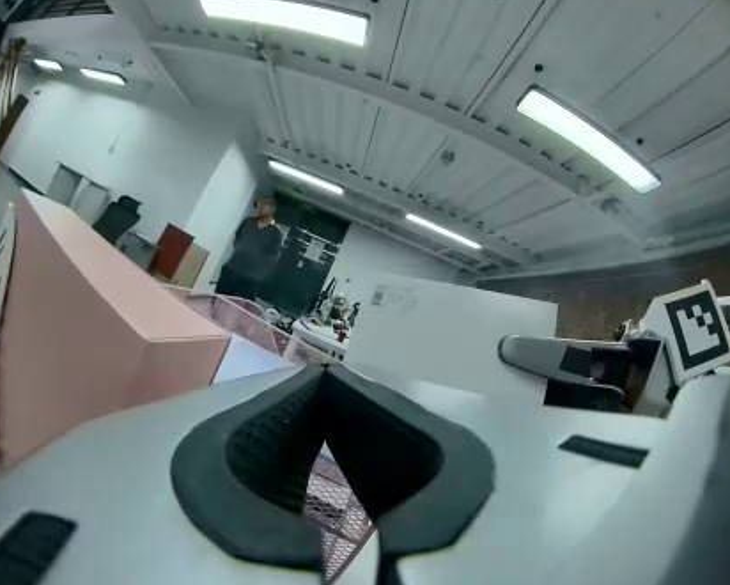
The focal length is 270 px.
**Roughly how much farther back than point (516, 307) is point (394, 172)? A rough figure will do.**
3.1 m

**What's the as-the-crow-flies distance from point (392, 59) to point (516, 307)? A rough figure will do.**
2.2 m

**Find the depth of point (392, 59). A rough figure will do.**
1.5 m

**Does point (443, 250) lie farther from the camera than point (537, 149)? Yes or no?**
yes

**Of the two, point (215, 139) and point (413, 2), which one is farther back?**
point (215, 139)

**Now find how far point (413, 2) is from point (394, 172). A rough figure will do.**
2.3 m

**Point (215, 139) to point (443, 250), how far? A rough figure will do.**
4.1 m

